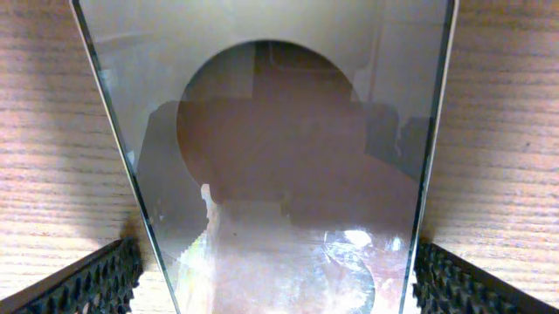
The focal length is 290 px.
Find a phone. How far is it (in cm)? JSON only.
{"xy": [272, 96], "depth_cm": 6.7}
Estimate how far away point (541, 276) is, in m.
0.097
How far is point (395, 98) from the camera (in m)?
0.067
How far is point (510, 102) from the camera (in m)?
0.072
